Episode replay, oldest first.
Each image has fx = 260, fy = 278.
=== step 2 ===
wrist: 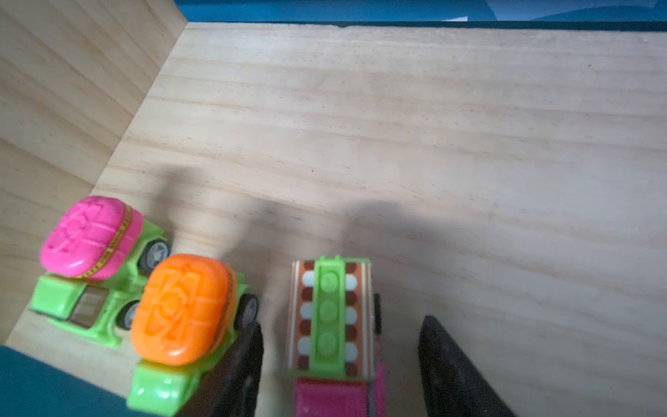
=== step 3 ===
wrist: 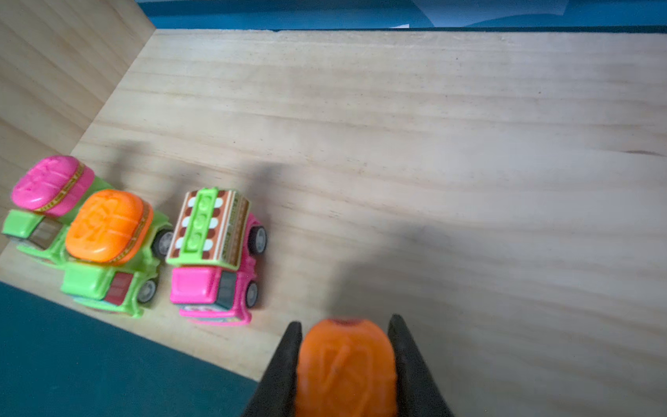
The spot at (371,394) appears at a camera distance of 67 mm.
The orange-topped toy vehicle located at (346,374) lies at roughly 68 mm from the camera.
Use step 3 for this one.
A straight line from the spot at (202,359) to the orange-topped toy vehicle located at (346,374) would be 88 mm long.
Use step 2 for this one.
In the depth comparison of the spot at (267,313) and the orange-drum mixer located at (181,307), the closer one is the orange-drum mixer located at (181,307).
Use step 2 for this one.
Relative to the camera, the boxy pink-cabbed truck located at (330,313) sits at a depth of 77 mm.
